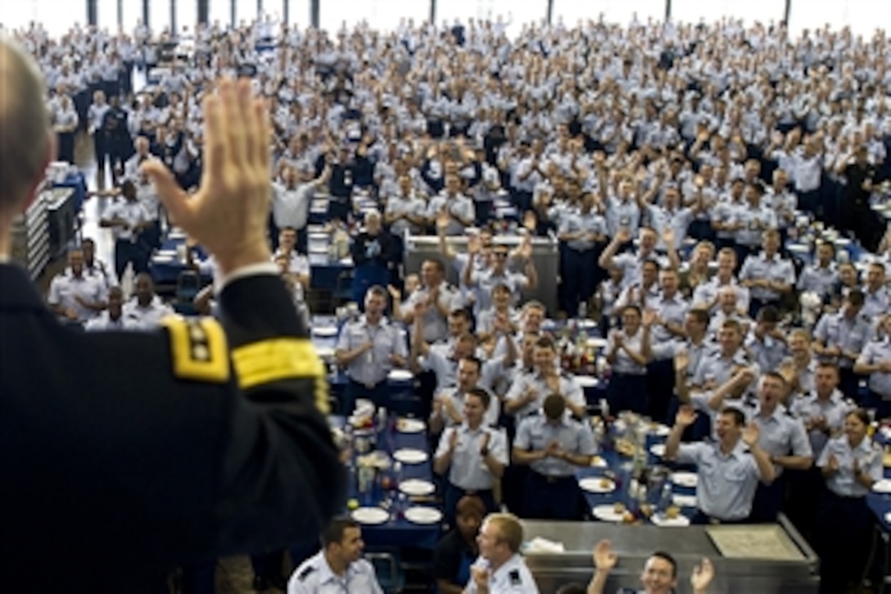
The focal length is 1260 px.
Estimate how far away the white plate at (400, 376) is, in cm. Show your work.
Edges: (387, 375), (413, 375)
Physical span ≈ 19.4 cm
Span in the image = 413 - 387 = 26 px
Distance = focal length × physical span / span in the image = 1260 × 19.4 / 26 = 940.2 cm
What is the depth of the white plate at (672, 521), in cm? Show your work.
Edges: (650, 518), (690, 522)
Physical span ≈ 22.1 cm
Span in the image = √((690 - 650)² + (522 - 518)²) = 40 px
Distance = focal length × physical span / span in the image = 1260 × 22.1 / 40 = 696.1 cm
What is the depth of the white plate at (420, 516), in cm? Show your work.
Edges: (403, 513), (442, 516)
Physical span ≈ 21.7 cm
Span in the image = √((442 - 403)² + (516 - 513)²) = 39 px
Distance = focal length × physical span / span in the image = 1260 × 21.7 / 39 = 701.1 cm
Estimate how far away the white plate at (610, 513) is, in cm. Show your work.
Edges: (591, 511), (629, 513)
Physical span ≈ 21.2 cm
Span in the image = √((629 - 591)² + (513 - 511)²) = 38 px
Distance = focal length × physical span / span in the image = 1260 × 21.2 / 38 = 702.9 cm
